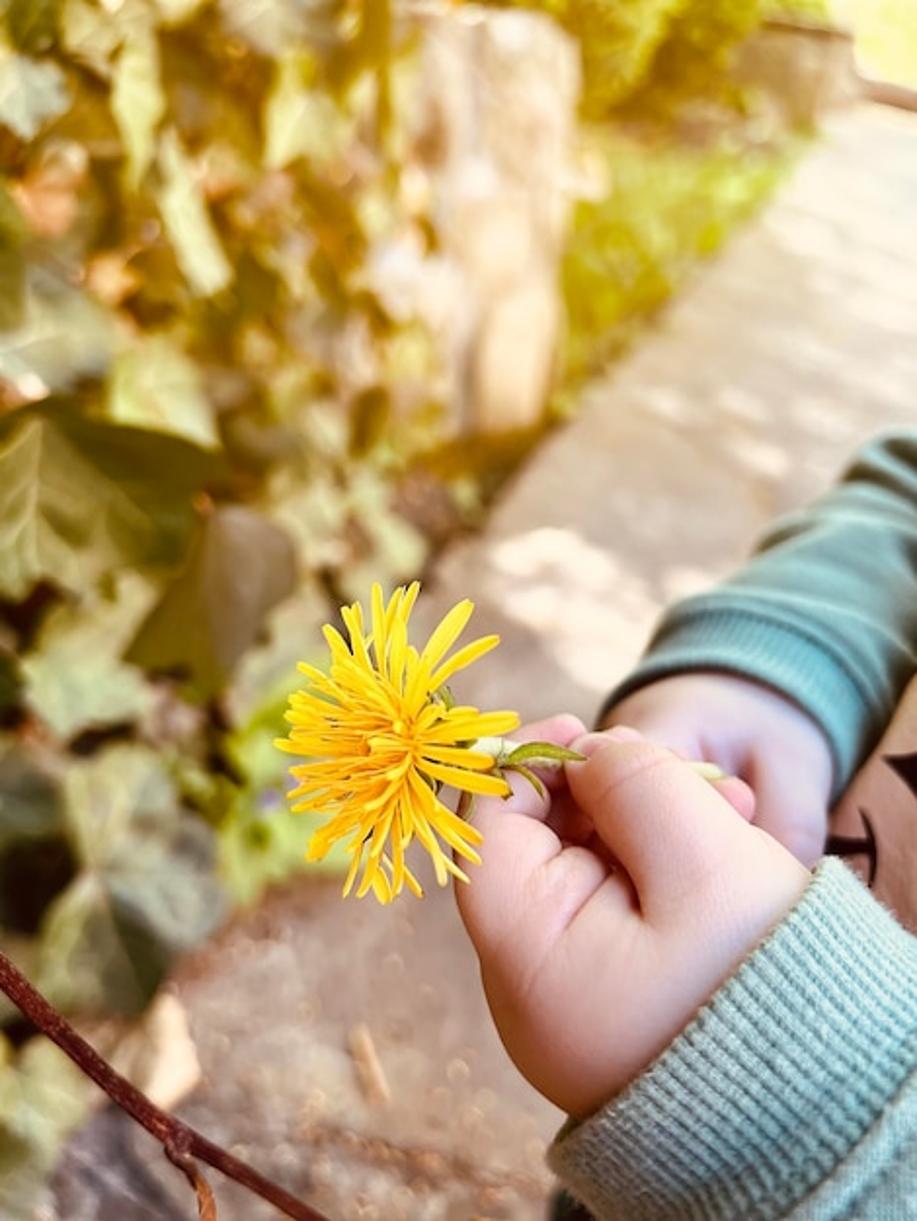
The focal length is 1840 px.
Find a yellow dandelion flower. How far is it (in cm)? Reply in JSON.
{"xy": [391, 746], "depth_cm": 22.7}
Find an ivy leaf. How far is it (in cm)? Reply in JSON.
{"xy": [125, 886], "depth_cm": 42.5}
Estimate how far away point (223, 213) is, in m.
0.471
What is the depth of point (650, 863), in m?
0.259
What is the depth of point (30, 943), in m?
0.412
